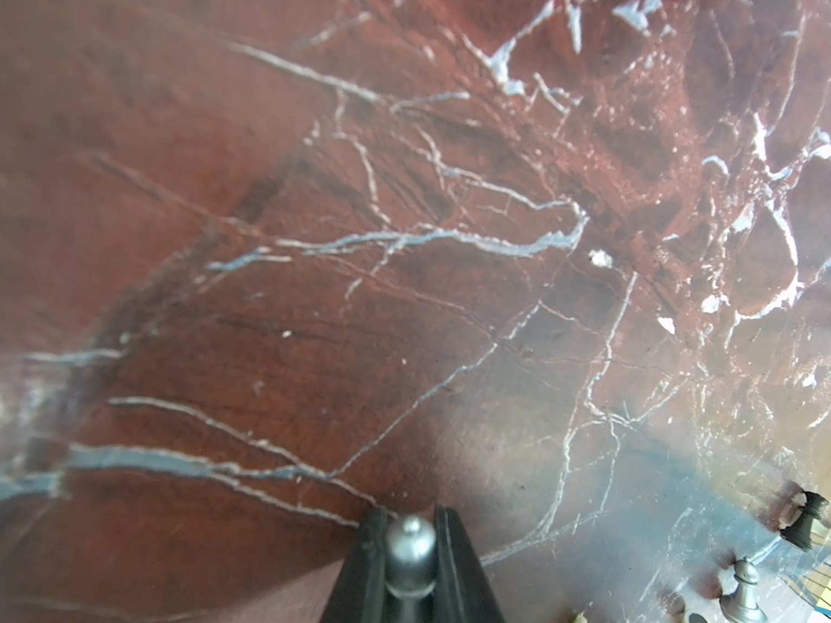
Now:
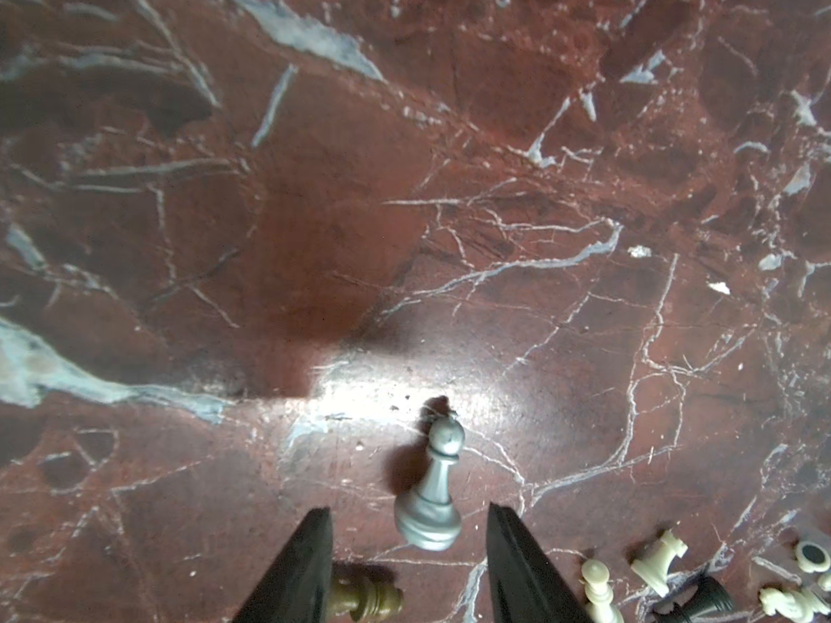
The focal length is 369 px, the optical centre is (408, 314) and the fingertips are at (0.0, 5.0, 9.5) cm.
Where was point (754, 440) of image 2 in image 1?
[668, 504]
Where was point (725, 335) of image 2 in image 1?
[663, 382]
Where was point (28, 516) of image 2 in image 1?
out of view
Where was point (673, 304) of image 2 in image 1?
[624, 336]
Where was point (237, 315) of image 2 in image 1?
out of view
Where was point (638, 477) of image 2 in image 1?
[559, 552]
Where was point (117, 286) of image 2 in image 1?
out of view
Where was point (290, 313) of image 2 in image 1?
out of view
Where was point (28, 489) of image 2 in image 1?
out of view
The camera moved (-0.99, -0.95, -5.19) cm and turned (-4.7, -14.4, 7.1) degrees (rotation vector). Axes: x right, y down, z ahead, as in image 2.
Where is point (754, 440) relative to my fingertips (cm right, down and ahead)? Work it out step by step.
In image 1: (668, 504)
Lens distortion: small
Without the rotation = (668, 504) rotated by (4.7, 14.4, -7.1) degrees = (852, 464)
Disparity in x = 852 - 754 = 98 px
Pixels from centre = 852 - 408 = 444 px
Depth = (focal length * move right - pixels from centre * move ahead) / disparity = (369 * (-0.99) - 444 * (-5.19)) / 98 = (-365.31 - (-2304.36)) / 98 = 1939.05 / 98 = 19.8 cm
Right of the camera ~ 18.6 cm
Down from the camera ~ 6.4 cm
Offset = (right, down, depth) - fingertips = (18.6, 6.4, 19.8) - (0.0, 5.0, 9.5) = (18.6, 1.4, 10.3) cm
Would closing now pinch that exact spot? no
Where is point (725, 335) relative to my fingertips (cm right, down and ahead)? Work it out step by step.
In image 1: (663, 382)
Lens distortion: small
Without the rotation = (663, 382) rotated by (4.7, 14.4, -7.1) degrees = (836, 318)
Disparity in x = 836 - 725 = 111 px
Pixels from centre = 836 - 408 = 428 px
Depth = (focal length * move right - pixels from centre * move ahead) / disparity = (369 * (-0.99) - 428 * (-5.19)) / 111 = (-365.31 - (-2221.32)) / 111 = 1856.01 / 111 = 16.7 cm
Right of the camera = (x - centre x) * depth / focal length = (725 - 408) * 16.7 / 369 = 14.3 cm
Down from the camera = (y - centre y) * depth / focal length = (335 - 314) * 16.7 / 369 = 1.0 cm
Offset = (right, down, depth) - fingertips = (14.3, 1.0, 16.7) - (0.0, 5.0, 9.5) = (14.3, -4.0, 7.2) cm
Would closing now pinch that exact spot? no
